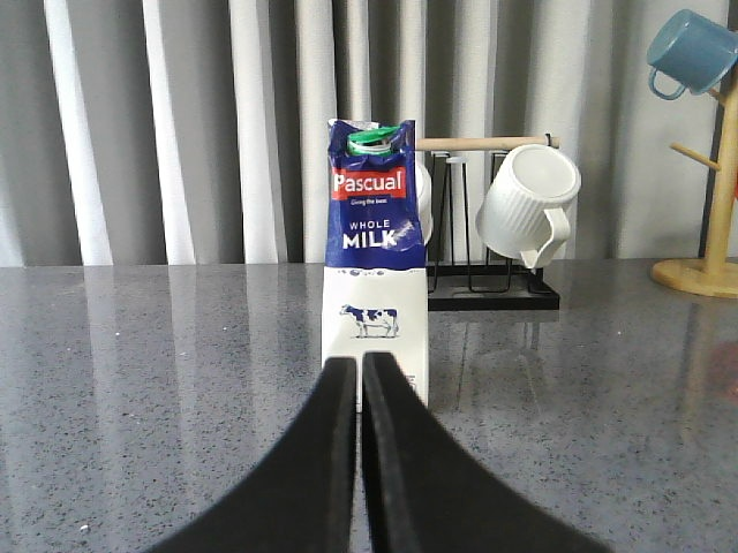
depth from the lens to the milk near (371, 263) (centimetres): 36.0
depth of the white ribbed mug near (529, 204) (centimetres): 53.5
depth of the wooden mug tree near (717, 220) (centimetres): 66.0
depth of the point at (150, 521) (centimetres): 30.2
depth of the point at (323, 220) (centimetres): 77.4
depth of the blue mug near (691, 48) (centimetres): 60.9
